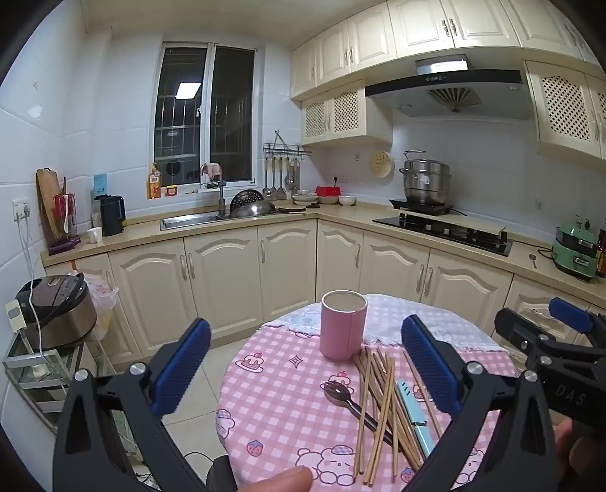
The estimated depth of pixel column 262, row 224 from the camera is 1330 millimeters.
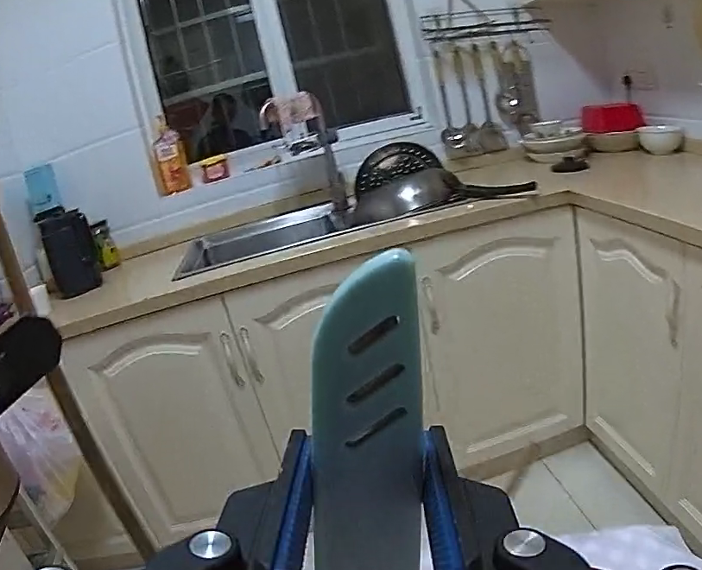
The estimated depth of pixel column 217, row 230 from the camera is 1667 millimeters.
